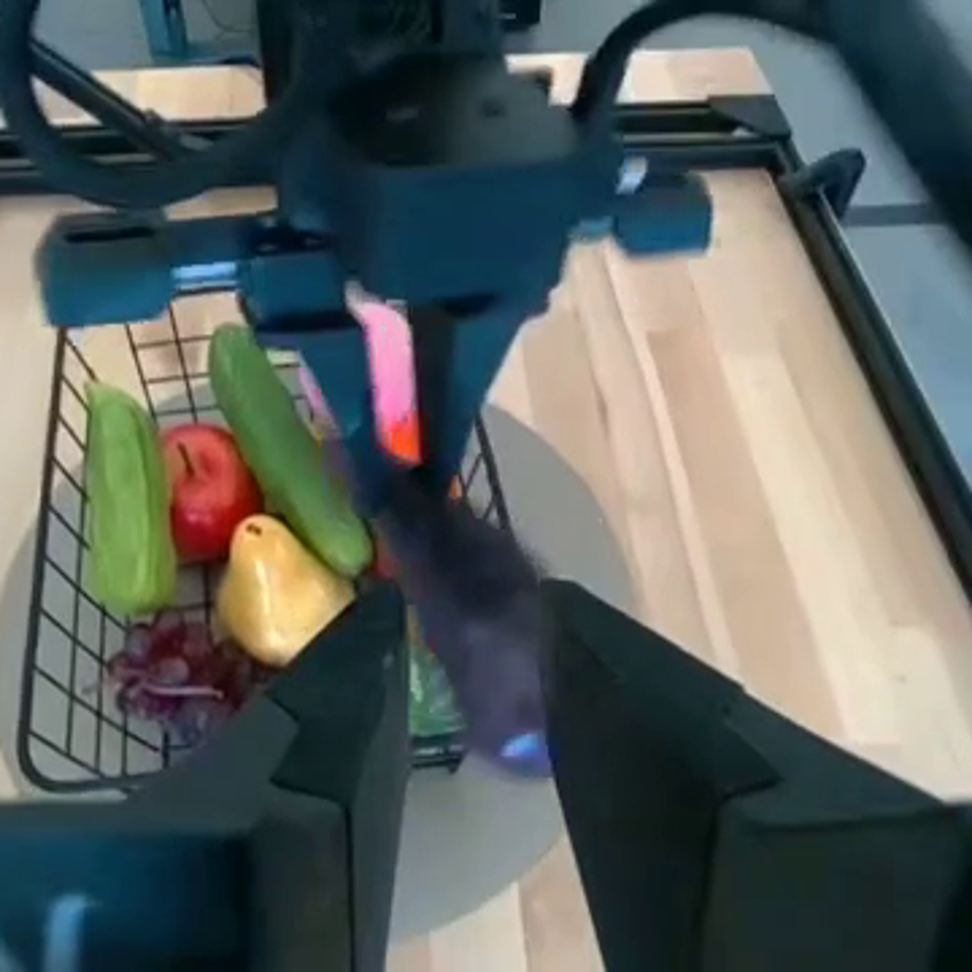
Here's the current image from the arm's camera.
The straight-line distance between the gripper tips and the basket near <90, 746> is 43 cm.
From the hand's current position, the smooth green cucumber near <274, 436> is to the left.
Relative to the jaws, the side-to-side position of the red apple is 11 cm to the left.
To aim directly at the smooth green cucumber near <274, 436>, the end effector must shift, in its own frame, down.
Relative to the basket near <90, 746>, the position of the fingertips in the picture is higher.
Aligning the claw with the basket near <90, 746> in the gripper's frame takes 17 cm to the left and 25 cm down.
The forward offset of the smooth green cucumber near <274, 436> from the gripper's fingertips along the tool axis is 37 cm.
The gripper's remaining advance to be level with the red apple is 37 cm.
